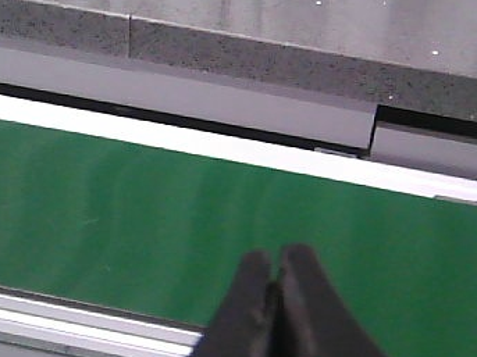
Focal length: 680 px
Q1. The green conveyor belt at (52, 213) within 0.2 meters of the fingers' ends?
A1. no

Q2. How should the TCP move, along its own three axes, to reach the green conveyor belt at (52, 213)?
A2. 0.116 meters to the left, 0.098 meters down, 0.209 meters forward

